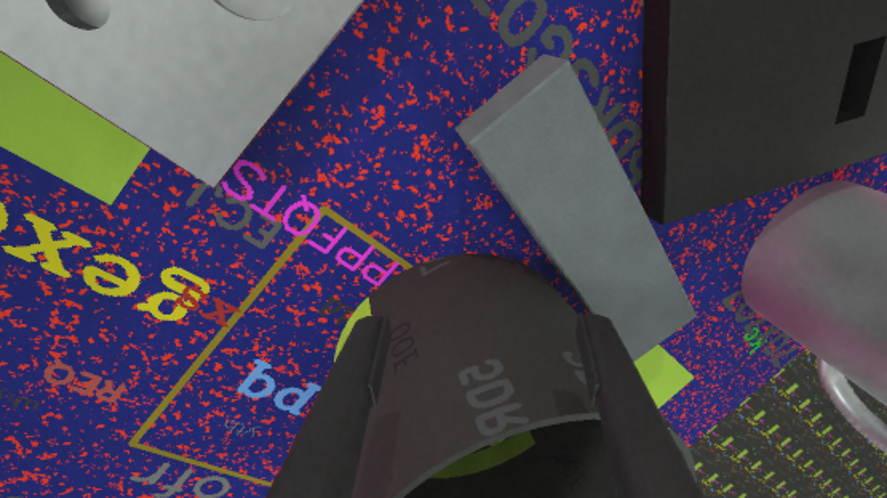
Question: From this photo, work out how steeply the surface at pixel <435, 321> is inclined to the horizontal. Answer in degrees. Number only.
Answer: 89

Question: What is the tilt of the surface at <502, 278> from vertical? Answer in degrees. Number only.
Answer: 1

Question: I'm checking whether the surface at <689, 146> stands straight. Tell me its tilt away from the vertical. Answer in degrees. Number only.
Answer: 90

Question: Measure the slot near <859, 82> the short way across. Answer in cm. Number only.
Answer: 1.3

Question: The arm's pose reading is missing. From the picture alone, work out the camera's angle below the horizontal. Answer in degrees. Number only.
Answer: 62

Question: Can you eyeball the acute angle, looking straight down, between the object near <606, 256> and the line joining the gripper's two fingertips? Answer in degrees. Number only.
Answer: 55

